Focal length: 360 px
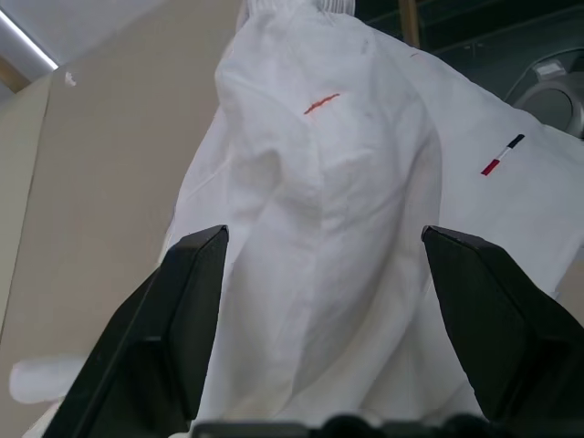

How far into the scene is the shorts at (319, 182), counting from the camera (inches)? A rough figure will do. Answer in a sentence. The camera is separated from the shorts at (319, 182) by 4 inches.
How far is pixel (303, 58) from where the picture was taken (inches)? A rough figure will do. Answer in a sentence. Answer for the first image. From where the picture was taken, pixel (303, 58) is about 5 inches away.
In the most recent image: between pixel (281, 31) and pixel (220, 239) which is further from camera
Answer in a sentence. As for pixel (281, 31) and pixel (220, 239), the farther away is pixel (281, 31).
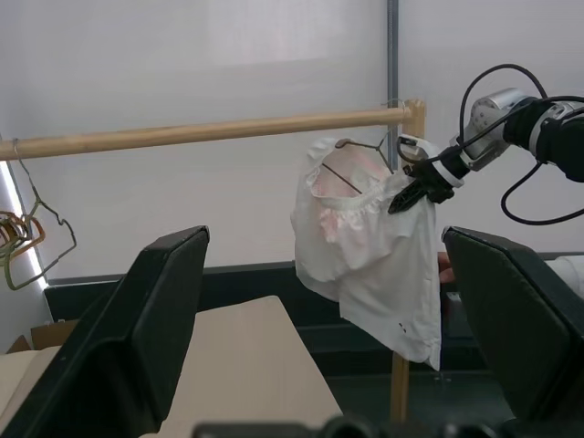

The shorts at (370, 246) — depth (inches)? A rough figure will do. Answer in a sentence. Looking through the camera, the shorts at (370, 246) are about 24 inches away.
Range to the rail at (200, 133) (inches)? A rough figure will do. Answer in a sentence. The rail at (200, 133) has a depth from the camera of 25 inches.
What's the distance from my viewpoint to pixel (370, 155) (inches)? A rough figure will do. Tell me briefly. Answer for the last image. The camera is separated from pixel (370, 155) by 26 inches.
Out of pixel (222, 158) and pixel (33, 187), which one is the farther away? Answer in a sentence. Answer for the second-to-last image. Ranking pixel (222, 158) and pixel (33, 187) by depth, the farther comes out as pixel (33, 187).
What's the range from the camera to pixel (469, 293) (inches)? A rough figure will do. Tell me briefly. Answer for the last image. In camera coordinates, pixel (469, 293) has a depth of 4 inches.
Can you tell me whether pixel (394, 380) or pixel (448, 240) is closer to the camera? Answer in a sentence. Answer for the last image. Of pixel (448, 240) and pixel (394, 380), the one nearer the lens is pixel (448, 240).
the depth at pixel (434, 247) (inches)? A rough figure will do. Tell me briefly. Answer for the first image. The image puts pixel (434, 247) at a depth of 4 inches.
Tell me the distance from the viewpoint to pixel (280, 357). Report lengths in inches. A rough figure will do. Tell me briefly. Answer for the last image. The distance between the lens and pixel (280, 357) is 21 inches.
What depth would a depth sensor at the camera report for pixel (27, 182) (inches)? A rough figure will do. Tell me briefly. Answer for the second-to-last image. Along the camera's viewing axis, pixel (27, 182) is 18 inches out.
